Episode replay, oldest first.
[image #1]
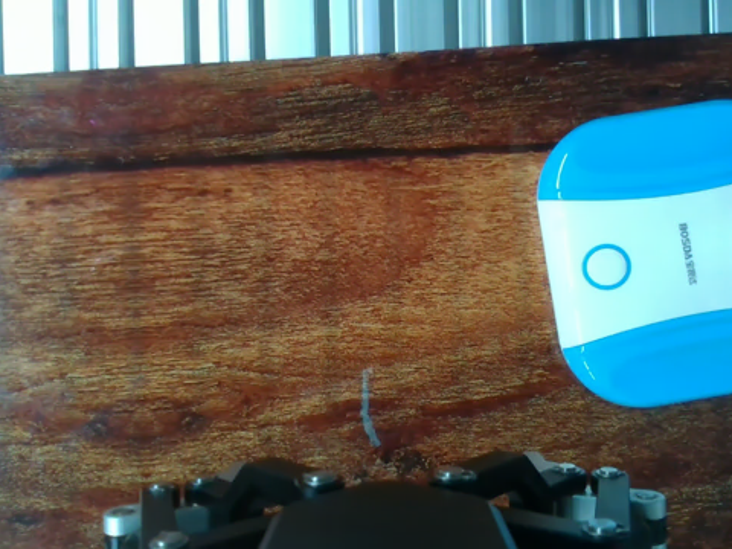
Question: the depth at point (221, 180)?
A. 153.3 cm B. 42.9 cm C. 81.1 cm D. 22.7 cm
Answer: B.

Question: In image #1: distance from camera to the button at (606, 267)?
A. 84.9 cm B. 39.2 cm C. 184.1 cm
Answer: B.

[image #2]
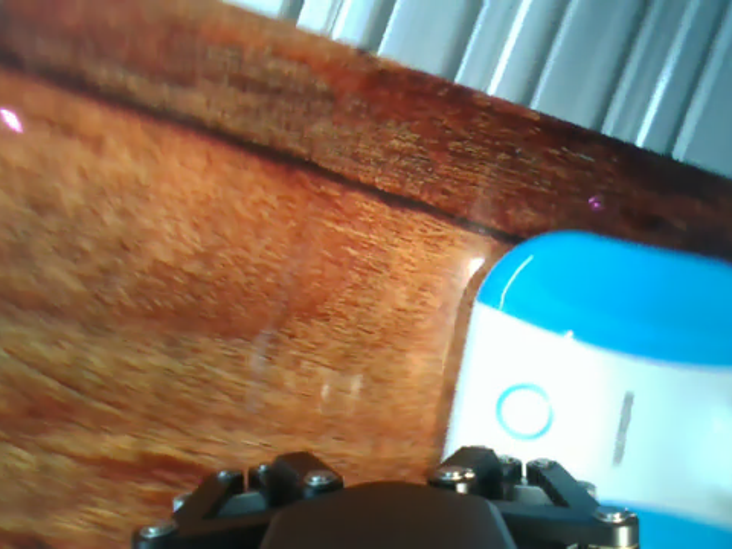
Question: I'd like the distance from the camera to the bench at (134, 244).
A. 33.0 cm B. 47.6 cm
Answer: A.

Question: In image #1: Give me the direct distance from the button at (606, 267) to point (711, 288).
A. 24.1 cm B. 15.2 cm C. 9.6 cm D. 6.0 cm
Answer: D.

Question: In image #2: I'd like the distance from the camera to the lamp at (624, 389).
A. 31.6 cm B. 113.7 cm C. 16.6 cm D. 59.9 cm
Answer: A.

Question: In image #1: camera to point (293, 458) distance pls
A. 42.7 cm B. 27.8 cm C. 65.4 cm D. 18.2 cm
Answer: A.

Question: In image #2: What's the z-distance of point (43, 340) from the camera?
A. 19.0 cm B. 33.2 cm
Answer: B.

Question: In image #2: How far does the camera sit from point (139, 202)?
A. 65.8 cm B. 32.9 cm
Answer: B.

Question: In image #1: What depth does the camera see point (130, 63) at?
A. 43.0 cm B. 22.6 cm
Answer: A.

